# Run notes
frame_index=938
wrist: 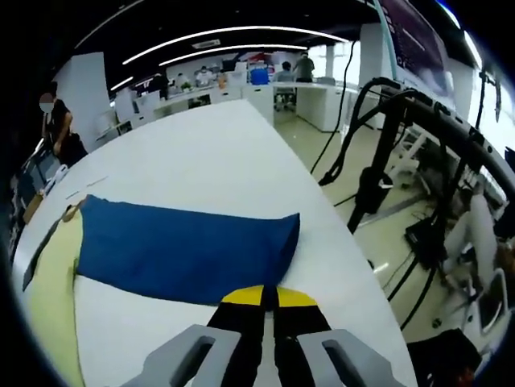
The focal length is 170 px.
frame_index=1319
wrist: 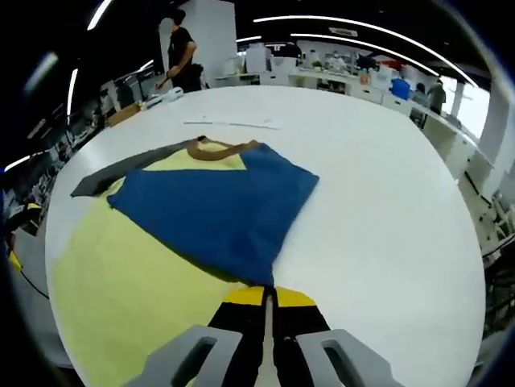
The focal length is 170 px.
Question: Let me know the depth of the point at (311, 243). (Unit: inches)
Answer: Somewhere near 5.6 in.

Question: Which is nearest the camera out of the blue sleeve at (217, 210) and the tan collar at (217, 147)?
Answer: That would be the blue sleeve.

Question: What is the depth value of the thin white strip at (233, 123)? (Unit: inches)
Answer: It's roughly 13.3 in from the lens.

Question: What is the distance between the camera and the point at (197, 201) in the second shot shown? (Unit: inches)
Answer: The depth is 7.0 in.

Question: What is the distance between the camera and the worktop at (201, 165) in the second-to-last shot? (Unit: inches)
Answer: That's 10.2 in.

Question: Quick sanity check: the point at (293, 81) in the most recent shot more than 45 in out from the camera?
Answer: Yes

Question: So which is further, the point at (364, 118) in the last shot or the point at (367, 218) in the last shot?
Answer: Looks like the point at (364, 118) in the last shot.

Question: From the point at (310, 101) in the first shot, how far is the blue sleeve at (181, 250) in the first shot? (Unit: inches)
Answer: I'd say 115.3 in.

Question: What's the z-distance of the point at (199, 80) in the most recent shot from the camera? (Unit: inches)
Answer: Depth: 45.3 in.

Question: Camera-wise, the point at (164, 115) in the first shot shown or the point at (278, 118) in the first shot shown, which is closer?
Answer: It's the point at (164, 115) in the first shot shown.

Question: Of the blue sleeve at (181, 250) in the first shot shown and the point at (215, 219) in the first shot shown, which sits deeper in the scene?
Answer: The point at (215, 219) in the first shot shown is further away.

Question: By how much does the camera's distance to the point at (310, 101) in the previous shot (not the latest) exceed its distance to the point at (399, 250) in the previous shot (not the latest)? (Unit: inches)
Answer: Just about 58.3 in.

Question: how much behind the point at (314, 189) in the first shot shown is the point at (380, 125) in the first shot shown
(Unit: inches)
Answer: Something like 90.5 in.

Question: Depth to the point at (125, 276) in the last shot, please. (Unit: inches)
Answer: Estimated at 4.8 in.

